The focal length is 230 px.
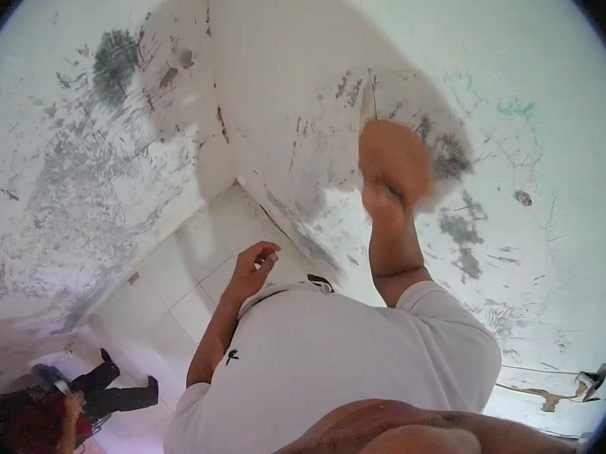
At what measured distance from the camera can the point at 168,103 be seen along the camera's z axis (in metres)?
0.60

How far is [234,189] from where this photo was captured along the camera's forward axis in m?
1.54

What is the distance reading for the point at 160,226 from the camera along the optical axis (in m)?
1.18

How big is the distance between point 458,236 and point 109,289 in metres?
1.83

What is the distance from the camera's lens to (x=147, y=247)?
120.1cm

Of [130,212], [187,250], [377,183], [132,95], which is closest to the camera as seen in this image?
[377,183]

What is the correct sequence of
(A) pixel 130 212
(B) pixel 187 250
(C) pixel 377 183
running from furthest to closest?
(B) pixel 187 250 → (A) pixel 130 212 → (C) pixel 377 183

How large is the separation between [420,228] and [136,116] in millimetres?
854

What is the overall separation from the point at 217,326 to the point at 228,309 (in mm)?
45

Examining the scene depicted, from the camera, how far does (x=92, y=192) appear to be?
1.889ft

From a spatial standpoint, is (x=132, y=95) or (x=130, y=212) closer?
(x=132, y=95)

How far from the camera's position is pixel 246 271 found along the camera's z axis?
0.45 meters

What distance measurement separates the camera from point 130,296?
125.0cm

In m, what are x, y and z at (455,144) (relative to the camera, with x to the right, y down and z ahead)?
(0.219, -0.119, 0.267)

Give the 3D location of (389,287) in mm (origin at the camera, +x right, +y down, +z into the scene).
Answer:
(162, 111, 403)

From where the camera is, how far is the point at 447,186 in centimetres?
32.8

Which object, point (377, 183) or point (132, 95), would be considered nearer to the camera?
point (377, 183)

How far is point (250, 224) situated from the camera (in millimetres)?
1542

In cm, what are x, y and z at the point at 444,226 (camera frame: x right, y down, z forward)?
(27.1, -0.3, 38.7)

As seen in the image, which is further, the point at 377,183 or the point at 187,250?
the point at 187,250

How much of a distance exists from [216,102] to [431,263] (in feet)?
2.98

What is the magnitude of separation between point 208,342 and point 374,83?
1.842 ft

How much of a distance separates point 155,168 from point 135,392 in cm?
137.8
